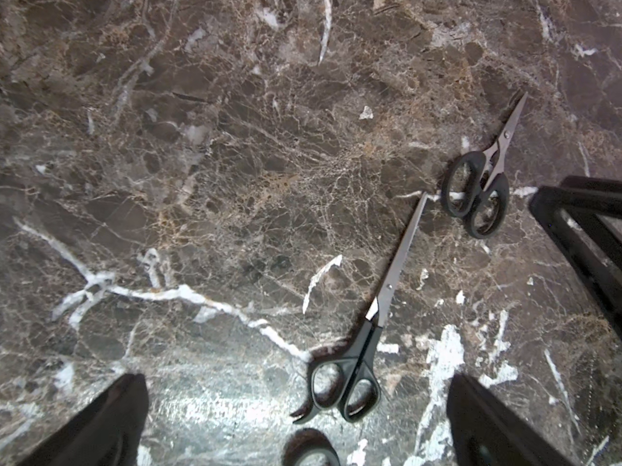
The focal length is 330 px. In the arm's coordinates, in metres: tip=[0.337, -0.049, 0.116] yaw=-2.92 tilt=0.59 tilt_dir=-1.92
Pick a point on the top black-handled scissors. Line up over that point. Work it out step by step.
Top black-handled scissors: at (469, 205)
Going straight down, the gripper lands at: (237, 302)
Error right in the picture ≈ 0.164 m
Error up in the picture ≈ 0.053 m
Picture right, in the arm's axes = (cos(yaw), sin(yaw)) = (cos(-2.92), sin(-2.92)) = (-0.976, -0.220)
Picture up, in the arm's axes = (-sin(yaw), cos(yaw)) = (0.220, -0.976)
Move = error right × picture right + error up × picture up = 0.164 × (-0.976, -0.220) + 0.053 × (0.220, -0.976) = (-0.148, -0.088) m
Target = tip + move = (0.337, -0.049) + (-0.148, -0.088) = (0.189, -0.137) m
Distance to move = √((-0.148)² + (-0.088)²) = 0.172 m
Lined up before the move (within 0.02 m)? 0.172 ≥ 0.02, so no
